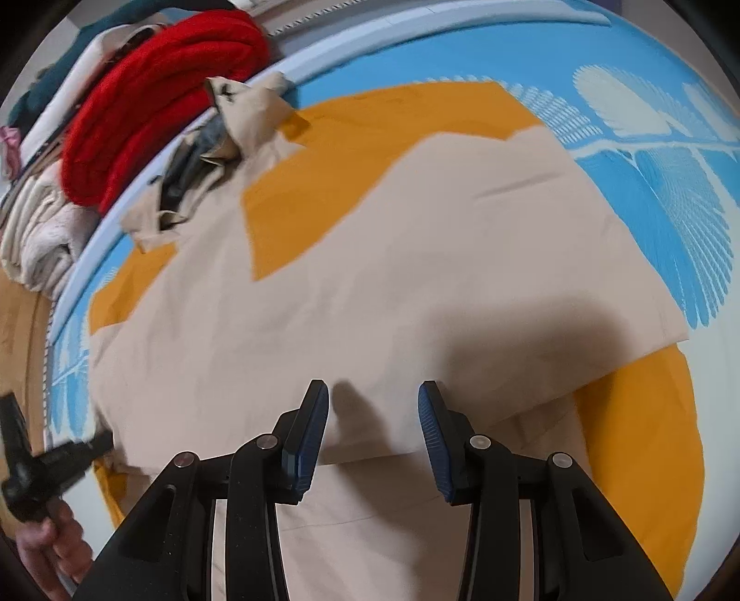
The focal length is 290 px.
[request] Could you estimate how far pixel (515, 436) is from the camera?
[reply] 4.5 inches.
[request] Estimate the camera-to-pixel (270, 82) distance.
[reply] 9.8 inches.
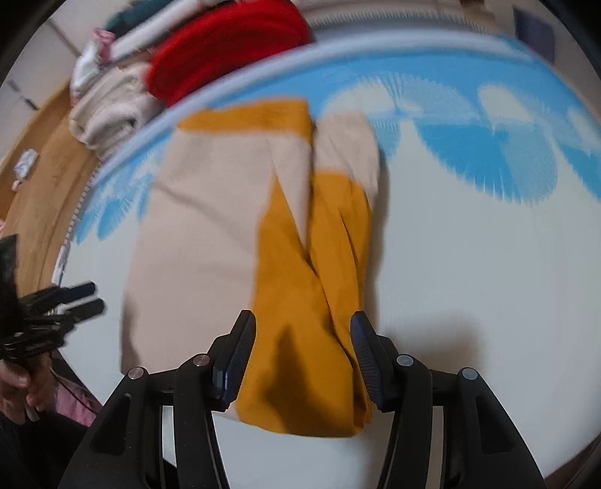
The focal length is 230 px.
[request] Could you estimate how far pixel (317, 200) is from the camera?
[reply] 7.7 inches.
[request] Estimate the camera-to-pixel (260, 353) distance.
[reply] 6.0 inches.
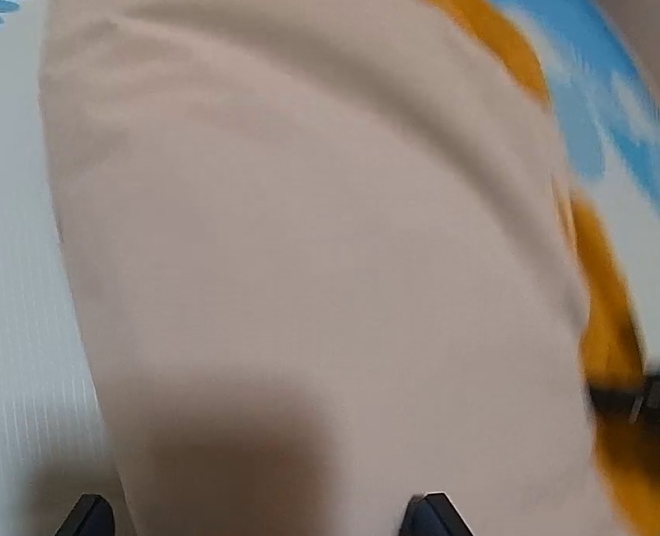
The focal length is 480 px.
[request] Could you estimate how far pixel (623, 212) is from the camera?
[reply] 17.6 inches.
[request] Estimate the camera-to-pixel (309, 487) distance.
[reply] 4.6 inches.
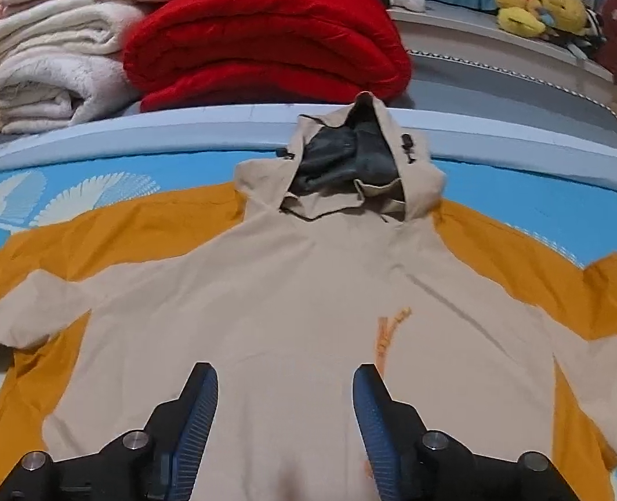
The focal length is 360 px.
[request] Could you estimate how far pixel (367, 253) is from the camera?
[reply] 14.2 inches.
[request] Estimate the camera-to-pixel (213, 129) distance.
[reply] 22.5 inches.
